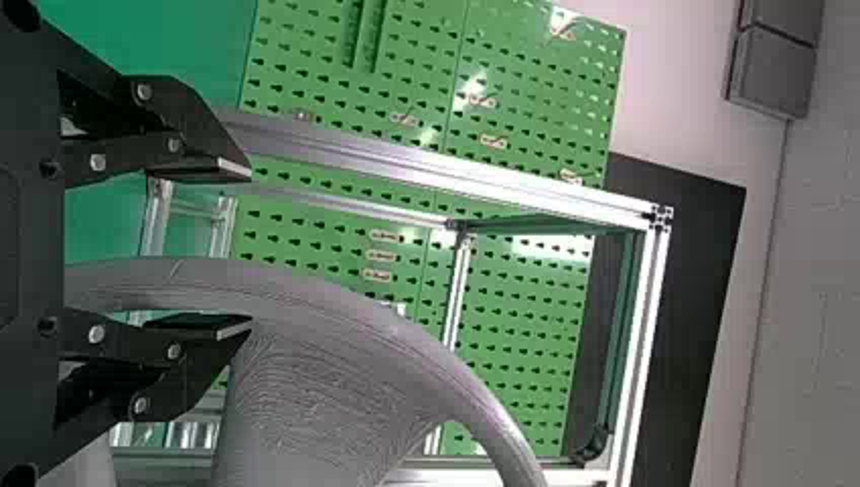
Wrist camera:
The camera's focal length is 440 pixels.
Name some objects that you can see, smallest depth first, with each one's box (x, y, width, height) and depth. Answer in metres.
1. aluminum profile frame: [213, 112, 458, 375]; 0.287 m
2. aluminum profile frame: [108, 177, 129, 271]; 0.566 m
3. aluminum profile frame: [424, 233, 51, 222]; 0.670 m
4. green pegboard: [231, 158, 201, 161]; 1.094 m
5. green pegboard: [233, 0, 392, 457]; 1.201 m
6. black panel: [564, 233, 61, 230]; 1.360 m
7. black panel: [604, 154, 142, 333]; 1.479 m
8. gray wall box: [728, 26, 87, 92]; 1.532 m

